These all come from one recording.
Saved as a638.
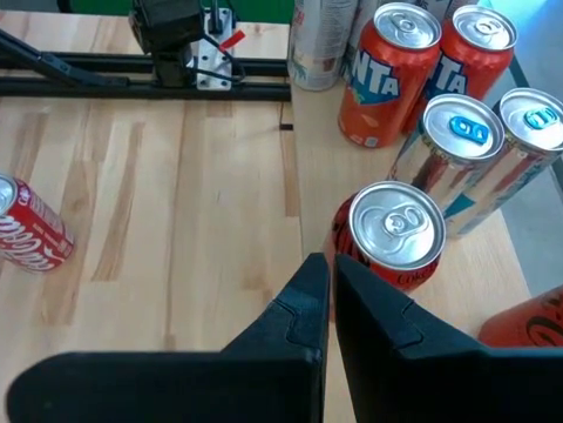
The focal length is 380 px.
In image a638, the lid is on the right.
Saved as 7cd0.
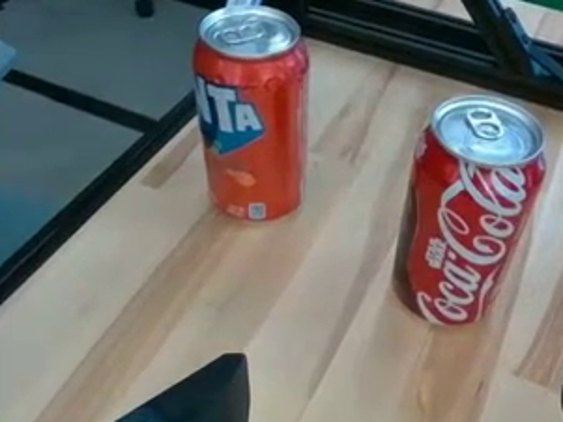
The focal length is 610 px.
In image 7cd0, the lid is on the right.
